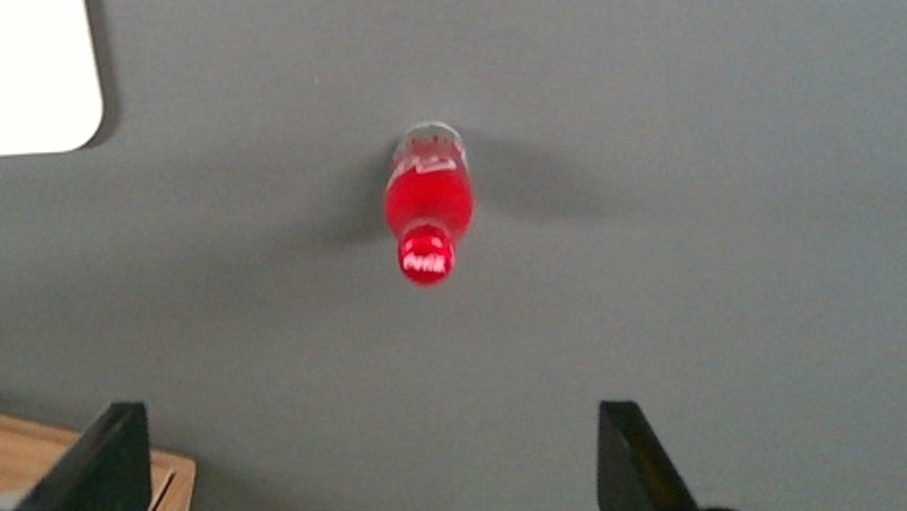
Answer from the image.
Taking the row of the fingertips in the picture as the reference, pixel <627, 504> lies below it.
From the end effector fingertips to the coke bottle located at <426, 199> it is 25.9 cm.
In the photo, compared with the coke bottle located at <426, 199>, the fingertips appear lower.
